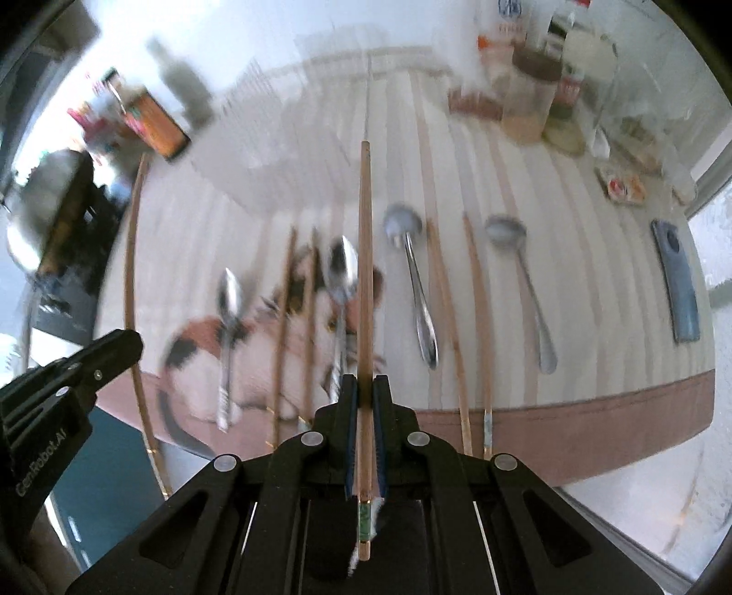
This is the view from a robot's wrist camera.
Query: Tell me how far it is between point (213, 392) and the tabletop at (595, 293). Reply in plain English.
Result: approx 39.0 centimeters
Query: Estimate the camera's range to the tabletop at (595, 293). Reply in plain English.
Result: Roughly 20.5 centimeters from the viewpoint.
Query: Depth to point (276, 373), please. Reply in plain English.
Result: Maybe 24.1 centimeters.
